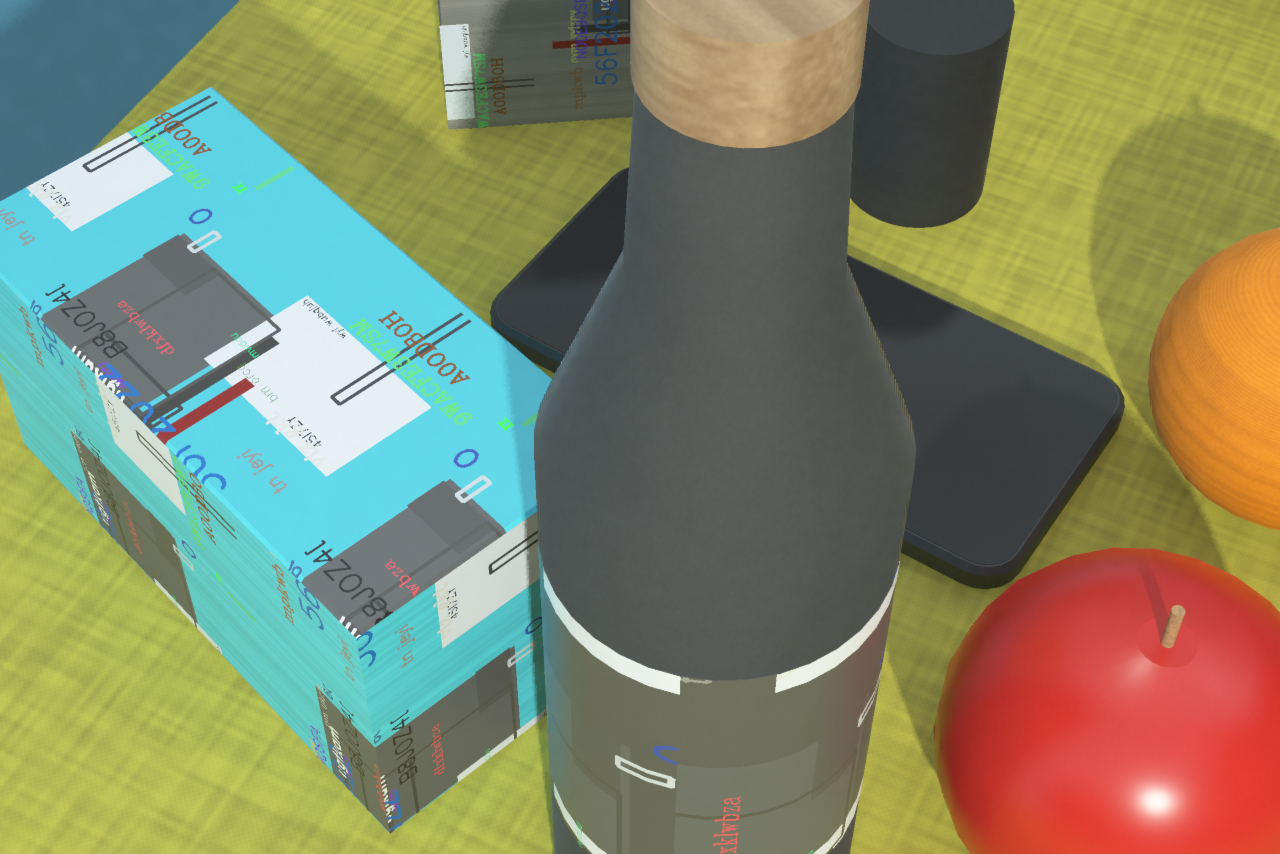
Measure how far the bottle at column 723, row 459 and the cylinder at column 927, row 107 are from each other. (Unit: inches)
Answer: It comes to 9.6 inches.
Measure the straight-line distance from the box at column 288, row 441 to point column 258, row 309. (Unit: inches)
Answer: Estimated: 1.4 inches.
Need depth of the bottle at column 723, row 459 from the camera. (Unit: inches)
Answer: Close to 12.0 inches.
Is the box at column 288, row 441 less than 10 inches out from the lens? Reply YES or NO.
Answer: NO
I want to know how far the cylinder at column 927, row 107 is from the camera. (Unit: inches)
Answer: It's 20.8 inches away.
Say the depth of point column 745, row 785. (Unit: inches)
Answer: Somewhere near 14.2 inches.
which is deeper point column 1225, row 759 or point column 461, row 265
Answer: Point column 461, row 265, it's more distant.
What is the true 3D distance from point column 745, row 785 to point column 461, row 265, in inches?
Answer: Estimated: 8.8 inches.
